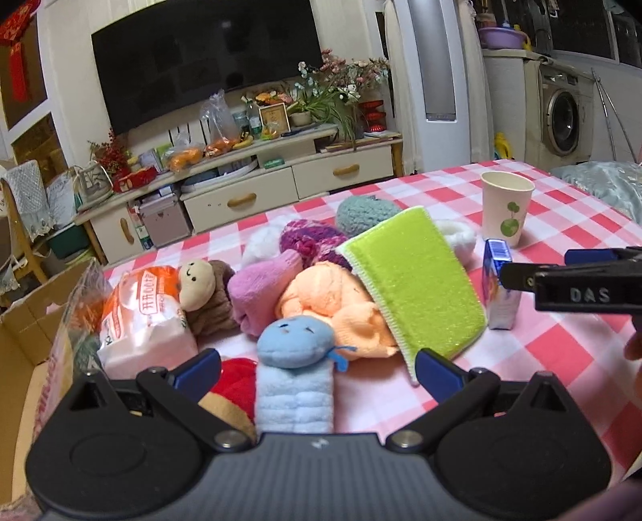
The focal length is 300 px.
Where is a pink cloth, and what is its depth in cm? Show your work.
Pixel: (261, 289)
Endpoints: (235, 274), (279, 297)
Apparent span = sqrt((279 - 235)^2 + (297 - 274)^2) = 50 px
Real span: about 3.9 cm
Depth = focal length * real span / apparent span = 300 * 3.9 / 50 = 23.4 cm
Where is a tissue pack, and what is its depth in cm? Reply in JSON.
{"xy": [141, 321], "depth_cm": 21.4}
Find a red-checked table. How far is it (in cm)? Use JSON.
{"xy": [562, 361], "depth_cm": 18.0}
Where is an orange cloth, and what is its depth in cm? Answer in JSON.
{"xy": [333, 305], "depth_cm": 21.6}
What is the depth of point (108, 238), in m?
1.197
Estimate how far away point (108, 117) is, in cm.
109.3
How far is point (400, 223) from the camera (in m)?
0.229
